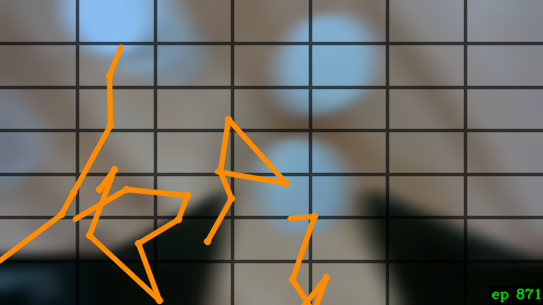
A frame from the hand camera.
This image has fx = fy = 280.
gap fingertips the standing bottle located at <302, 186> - 0.7 centimeters
